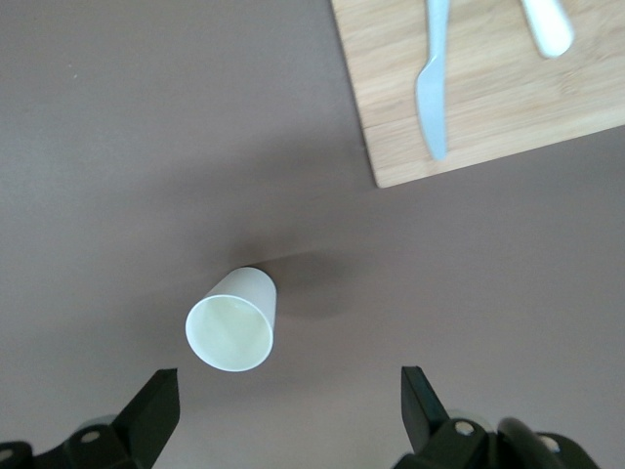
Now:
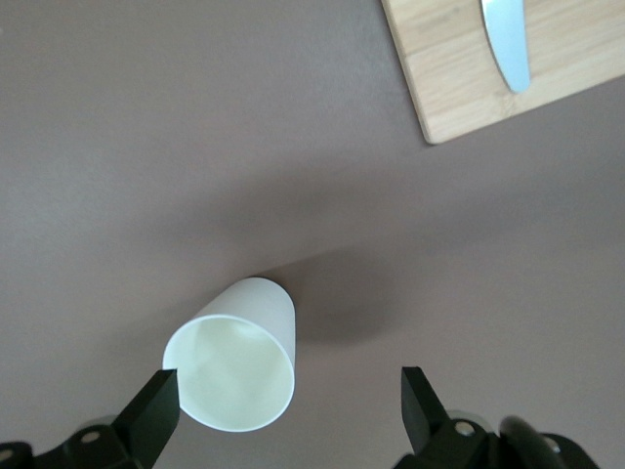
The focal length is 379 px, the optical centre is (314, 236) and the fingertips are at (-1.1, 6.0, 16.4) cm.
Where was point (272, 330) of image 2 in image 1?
[260, 306]
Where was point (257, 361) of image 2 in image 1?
[247, 327]
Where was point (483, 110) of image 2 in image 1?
[415, 169]
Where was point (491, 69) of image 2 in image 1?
[421, 143]
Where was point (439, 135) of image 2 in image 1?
[384, 182]
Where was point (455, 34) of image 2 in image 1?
[399, 118]
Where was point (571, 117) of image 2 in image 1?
[476, 178]
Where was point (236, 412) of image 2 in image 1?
[232, 359]
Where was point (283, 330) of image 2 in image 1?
[267, 306]
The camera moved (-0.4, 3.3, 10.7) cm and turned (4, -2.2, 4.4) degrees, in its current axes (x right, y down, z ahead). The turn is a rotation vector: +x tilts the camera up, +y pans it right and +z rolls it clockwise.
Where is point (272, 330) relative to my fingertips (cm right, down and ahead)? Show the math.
Match in image 1: (260, 306)
Lens distortion: small
Without the rotation = (260, 306) rotated by (-4, 2.2, -4.4) degrees = (281, 337)
Parallax in x = 281 − 272 = 9 px, too small to triangulate
Estimated depth ≈ 21.0 cm
Right of the camera = (x − centre x) × depth ÷ focal length = (272 − 314) × 21.0 ÷ 379 = -2.3 cm
Down from the camera = (y − centre y) × depth ÷ focal length = (330 − 236) × 21.0 ÷ 379 = 5.2 cm
Offset = (right, down, depth) − fingertips = (-2.3, 5.2, 21.0) − (-1.1, 6.0, 16.4) = (-1.2, -0.8, 4.6) cm
Is that point where the fingertips would close? no
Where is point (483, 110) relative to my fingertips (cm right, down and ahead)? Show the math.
Match in image 1: (415, 169)
Lens distortion: small
Without the rotation = (415, 169) rotated by (-4, 2.2, -4.4) degrees = (425, 187)
Parallax in y = 187 − 110 = 77 px
Pixels from centre = 187 − 236 = -49 px
Depth = (focal length × move down − pixels from centre × move ahead) ÷ parallax = (379 × 3.3 − (-49) × 10.7) ÷ 77 = (1250.7 − (-524.3)) ÷ 77 = 1775 ÷ 77 = 23.1 cm
Right of the camera ≈ 10.4 cm
Down from the camera ≈ -7.7 cm
Offset = (right, down, depth) − fingertips = (10.4, -7.7, 23.1) − (-1.1, 6.0, 16.4) = (11.5, -13.7, 6.7) cm
Is that point where the fingertips would close? no
